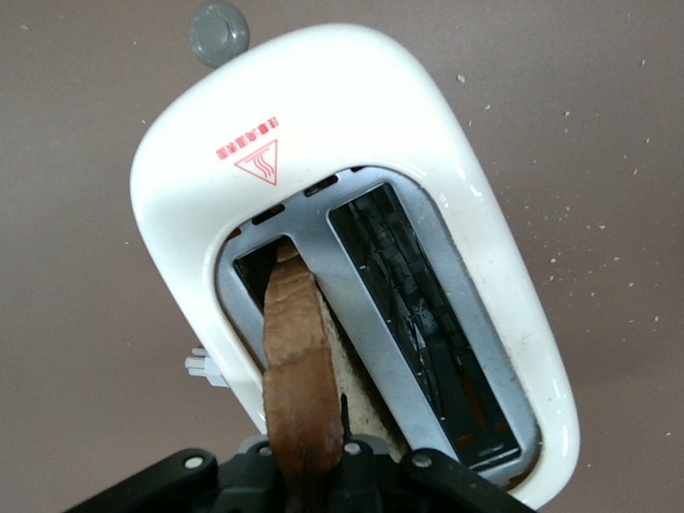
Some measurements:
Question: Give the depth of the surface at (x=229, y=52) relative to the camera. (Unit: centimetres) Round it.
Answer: 16cm

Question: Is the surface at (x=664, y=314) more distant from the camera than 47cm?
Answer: No

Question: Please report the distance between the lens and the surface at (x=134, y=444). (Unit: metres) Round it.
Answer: 0.38m

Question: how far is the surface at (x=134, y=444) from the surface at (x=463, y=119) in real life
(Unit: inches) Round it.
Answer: 16in

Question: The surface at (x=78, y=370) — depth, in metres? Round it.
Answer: 0.36m

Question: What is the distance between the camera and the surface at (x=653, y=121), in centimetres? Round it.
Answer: 28cm

